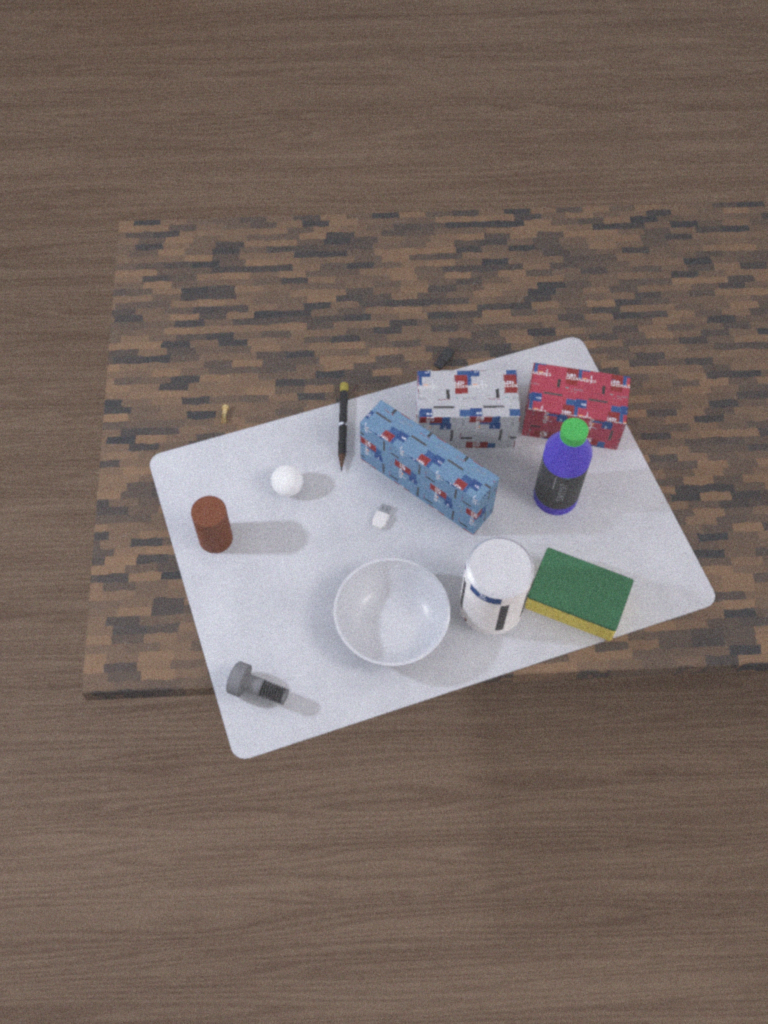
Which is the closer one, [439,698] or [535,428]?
[535,428]

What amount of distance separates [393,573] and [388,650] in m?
0.091

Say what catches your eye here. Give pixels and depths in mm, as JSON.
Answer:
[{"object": "bolt", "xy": [253, 684], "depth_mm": 1254}, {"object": "cylinder", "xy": [212, 524], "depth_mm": 1300}]

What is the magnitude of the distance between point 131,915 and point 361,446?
881 mm

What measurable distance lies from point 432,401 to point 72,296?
4.029 feet

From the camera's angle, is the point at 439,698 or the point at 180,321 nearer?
the point at 180,321

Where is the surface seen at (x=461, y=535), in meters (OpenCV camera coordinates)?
(0.093, 0.028, 1.375)

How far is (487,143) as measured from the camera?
2554mm

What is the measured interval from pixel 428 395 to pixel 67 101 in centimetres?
165.0

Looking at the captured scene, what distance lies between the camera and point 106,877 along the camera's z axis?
180.1cm

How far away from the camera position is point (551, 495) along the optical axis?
135.1 centimetres

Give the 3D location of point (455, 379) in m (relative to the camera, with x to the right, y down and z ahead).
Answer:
(0.087, -0.162, 1.394)

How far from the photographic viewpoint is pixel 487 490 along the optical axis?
1306 millimetres

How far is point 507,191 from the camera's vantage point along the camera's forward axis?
2.487 m

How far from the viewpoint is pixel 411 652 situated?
129.2cm

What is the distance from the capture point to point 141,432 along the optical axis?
4.729 ft

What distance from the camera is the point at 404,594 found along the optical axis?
52.42 inches
